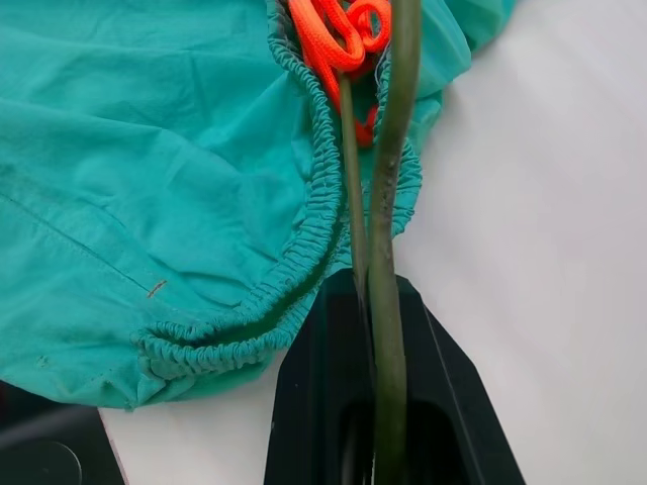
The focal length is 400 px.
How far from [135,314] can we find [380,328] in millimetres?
104

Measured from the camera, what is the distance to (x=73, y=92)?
172 mm

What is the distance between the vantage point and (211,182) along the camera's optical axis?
15.5cm

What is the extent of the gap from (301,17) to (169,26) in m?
0.091

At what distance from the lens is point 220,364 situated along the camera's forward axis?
0.347 feet

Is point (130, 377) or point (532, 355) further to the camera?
point (532, 355)

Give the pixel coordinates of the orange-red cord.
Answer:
[340,29]

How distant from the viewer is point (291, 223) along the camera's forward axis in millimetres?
140

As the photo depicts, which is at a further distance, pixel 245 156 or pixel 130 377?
pixel 245 156

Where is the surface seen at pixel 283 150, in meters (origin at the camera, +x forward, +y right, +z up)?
(0.157, -0.014, 0.036)

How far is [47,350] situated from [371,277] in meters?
0.120

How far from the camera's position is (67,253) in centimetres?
14.9

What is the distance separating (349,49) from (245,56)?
68 mm

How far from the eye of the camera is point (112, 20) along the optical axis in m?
0.182

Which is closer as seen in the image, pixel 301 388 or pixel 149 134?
pixel 301 388

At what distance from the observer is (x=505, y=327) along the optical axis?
18.2 centimetres

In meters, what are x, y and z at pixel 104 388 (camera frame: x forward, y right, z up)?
(0.122, -0.066, -0.045)

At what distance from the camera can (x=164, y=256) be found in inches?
5.75
